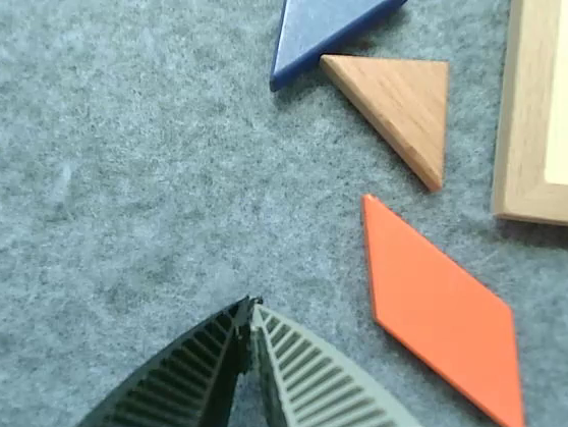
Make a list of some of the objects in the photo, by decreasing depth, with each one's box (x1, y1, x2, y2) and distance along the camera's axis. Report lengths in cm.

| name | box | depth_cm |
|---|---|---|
| blue triangle block | [270, 0, 407, 92] | 12.5 |
| brown wooden triangle | [321, 55, 448, 191] | 12.3 |

